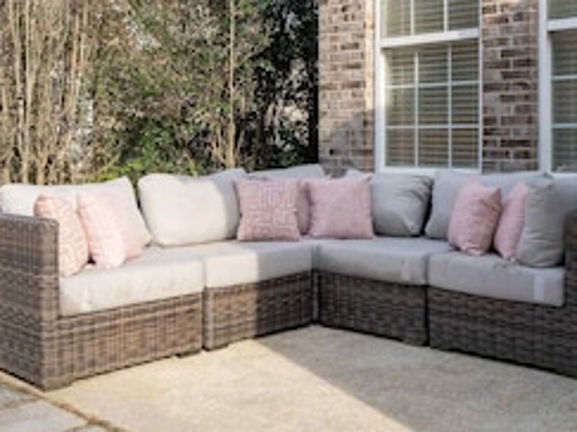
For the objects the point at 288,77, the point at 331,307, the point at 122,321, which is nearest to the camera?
the point at 122,321

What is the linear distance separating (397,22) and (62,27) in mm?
2613

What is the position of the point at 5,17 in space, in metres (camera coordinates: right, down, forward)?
(-2.17, -1.55, 6.20)

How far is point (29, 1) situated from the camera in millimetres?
6135

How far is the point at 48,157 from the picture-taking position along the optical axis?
633cm

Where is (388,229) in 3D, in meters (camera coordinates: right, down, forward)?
(0.65, 0.08, 5.09)

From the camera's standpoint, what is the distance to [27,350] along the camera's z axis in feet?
12.6

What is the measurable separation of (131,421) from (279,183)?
82.9 inches

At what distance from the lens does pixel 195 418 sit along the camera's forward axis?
3.36 m

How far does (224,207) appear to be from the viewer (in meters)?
4.97

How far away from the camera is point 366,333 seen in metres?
4.65

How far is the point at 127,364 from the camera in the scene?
404cm

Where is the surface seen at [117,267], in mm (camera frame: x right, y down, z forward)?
(-845, 243, 4089)

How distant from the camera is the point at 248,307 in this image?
450 cm

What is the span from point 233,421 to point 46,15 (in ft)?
13.2

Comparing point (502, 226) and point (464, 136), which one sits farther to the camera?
point (464, 136)

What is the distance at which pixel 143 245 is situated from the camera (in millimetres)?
4537

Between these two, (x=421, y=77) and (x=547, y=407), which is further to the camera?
(x=421, y=77)

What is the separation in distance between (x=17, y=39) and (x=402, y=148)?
302 centimetres

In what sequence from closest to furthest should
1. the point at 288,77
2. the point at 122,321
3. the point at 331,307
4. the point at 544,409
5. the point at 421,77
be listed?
the point at 544,409 → the point at 122,321 → the point at 331,307 → the point at 421,77 → the point at 288,77

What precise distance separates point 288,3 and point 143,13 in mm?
1344

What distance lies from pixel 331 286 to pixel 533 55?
1.92 metres

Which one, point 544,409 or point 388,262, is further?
point 388,262
